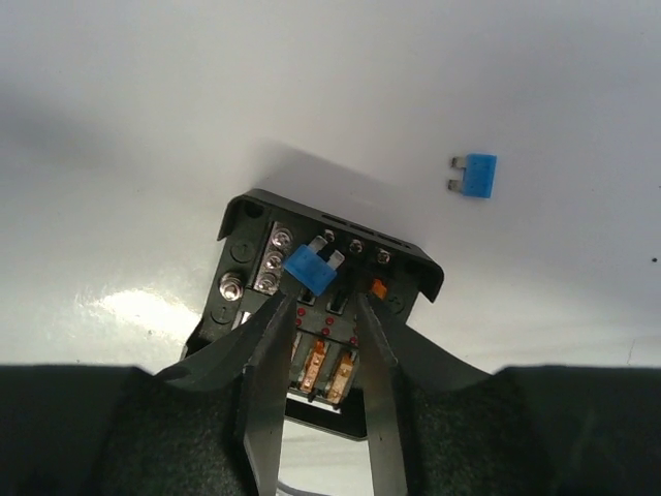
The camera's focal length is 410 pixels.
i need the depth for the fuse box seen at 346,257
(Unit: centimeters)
Estimated at 16.4 cm.

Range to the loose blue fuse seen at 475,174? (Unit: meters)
Estimated at 0.179 m.

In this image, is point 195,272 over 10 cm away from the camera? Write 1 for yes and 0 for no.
1

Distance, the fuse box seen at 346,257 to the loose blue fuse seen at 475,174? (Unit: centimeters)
Looks like 7.0 cm.

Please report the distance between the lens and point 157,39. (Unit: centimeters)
Approximately 16.6 cm.

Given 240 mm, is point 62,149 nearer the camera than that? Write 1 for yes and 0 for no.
1

